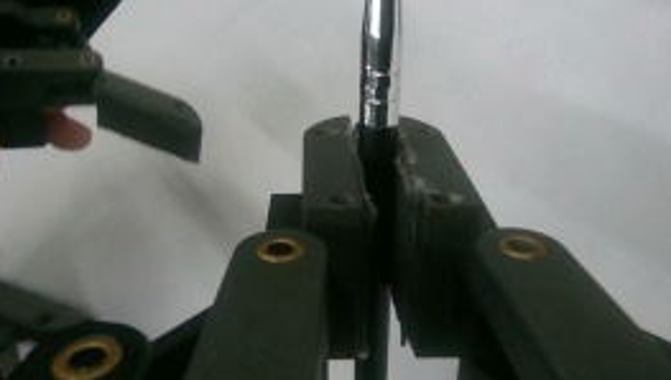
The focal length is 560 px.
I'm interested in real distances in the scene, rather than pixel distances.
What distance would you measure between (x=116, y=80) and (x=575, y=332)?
17.4cm

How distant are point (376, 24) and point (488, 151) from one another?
0.098 m

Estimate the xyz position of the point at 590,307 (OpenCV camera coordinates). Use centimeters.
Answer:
(3.0, 1.4, 6.5)

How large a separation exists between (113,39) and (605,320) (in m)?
0.395

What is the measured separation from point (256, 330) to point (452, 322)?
1.44 inches

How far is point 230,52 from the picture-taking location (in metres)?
0.303

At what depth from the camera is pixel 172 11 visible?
0.361 meters

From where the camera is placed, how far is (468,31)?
0.708ft

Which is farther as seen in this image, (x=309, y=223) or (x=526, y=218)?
(x=526, y=218)

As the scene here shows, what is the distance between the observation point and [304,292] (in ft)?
0.225

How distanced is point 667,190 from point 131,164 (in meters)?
0.257

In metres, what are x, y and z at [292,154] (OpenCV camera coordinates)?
(-0.019, -0.016, 0.239)

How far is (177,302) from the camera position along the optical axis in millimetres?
237

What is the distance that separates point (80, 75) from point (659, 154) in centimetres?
18.1

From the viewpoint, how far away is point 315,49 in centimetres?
26.4

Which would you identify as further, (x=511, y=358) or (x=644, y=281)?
(x=644, y=281)

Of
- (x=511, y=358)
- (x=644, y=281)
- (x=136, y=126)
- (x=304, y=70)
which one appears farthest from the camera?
(x=304, y=70)

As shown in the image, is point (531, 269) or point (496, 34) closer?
point (531, 269)

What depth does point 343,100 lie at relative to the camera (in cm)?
23.7

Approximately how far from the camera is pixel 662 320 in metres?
0.137

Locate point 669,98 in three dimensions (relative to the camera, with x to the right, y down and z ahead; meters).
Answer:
(0.097, -0.027, 0.161)

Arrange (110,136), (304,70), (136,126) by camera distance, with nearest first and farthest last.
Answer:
(136,126) → (304,70) → (110,136)

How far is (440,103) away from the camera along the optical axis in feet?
0.679
